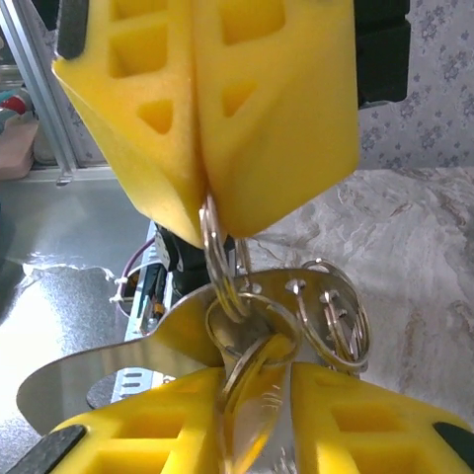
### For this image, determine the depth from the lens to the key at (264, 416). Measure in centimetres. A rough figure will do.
Approximately 9 centimeters

